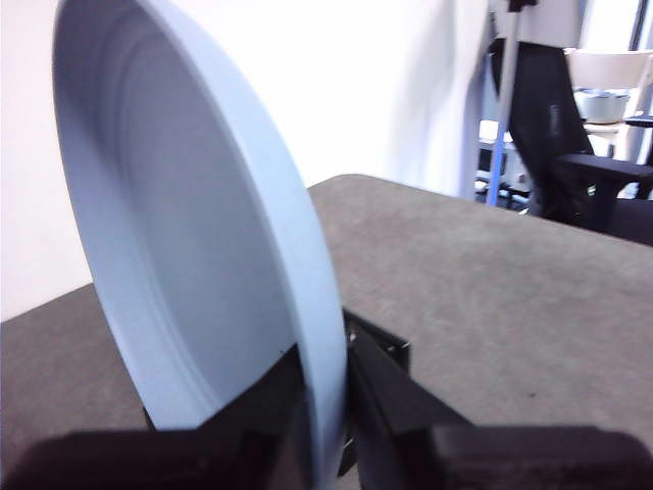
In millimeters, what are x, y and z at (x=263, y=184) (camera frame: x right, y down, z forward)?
(-14, -12, 89)

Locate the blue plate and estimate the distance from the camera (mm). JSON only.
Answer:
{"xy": [185, 235], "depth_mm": 189}

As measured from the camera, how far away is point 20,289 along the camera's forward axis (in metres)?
0.561

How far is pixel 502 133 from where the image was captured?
1.072 m

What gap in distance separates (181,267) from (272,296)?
0.062m

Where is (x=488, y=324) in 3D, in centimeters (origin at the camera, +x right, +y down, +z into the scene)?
(17.3, 8.8, 52.2)

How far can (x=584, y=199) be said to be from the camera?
126.6cm

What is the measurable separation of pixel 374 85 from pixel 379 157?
0.160 m

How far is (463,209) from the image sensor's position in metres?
0.785

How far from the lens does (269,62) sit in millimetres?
726

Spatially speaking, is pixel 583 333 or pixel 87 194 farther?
pixel 583 333

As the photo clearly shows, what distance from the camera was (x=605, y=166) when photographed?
3.566 feet

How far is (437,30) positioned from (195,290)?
3.365 feet

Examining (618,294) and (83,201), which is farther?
(618,294)

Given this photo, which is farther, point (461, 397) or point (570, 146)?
point (570, 146)

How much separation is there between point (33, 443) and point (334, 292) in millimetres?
429

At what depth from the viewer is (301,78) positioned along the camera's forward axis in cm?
78.6

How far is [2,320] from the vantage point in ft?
1.825

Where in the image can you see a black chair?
(571, 153)
